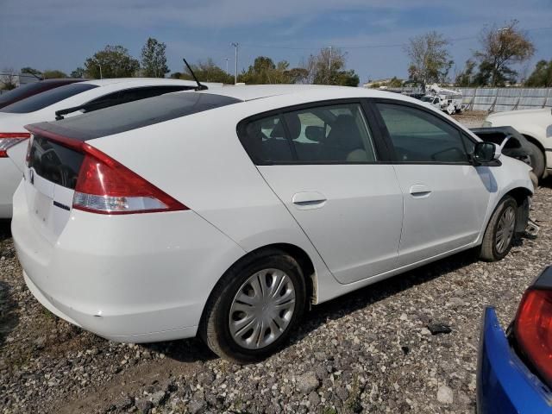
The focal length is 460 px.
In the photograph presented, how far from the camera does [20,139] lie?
4.06 m

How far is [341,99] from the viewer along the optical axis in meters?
2.96

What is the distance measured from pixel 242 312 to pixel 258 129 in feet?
3.26

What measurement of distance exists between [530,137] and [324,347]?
641 centimetres

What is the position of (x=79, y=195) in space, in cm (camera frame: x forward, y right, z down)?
(205, -88, -5)

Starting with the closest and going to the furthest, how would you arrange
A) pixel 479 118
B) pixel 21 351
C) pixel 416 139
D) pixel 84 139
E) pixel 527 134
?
pixel 84 139, pixel 21 351, pixel 416 139, pixel 527 134, pixel 479 118

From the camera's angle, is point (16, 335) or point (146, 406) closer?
point (146, 406)

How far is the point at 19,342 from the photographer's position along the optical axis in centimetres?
276

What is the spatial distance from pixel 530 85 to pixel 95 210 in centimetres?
5145

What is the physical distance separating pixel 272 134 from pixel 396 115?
115 cm

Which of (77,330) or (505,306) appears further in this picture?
(505,306)

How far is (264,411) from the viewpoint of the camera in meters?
2.27

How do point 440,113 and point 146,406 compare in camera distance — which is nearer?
point 146,406

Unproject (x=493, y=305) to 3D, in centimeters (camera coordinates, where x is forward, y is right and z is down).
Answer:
(340, 163, 74)

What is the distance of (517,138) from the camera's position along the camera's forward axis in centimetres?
654

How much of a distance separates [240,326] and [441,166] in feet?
6.34

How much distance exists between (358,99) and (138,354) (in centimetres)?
212

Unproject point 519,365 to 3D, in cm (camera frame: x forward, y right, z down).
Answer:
(142, 76, 49)

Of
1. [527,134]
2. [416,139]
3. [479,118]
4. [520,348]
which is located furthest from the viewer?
[479,118]

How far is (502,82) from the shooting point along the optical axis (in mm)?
47781

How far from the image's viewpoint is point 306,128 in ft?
8.97

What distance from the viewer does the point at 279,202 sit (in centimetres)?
239

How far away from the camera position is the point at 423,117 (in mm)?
3449
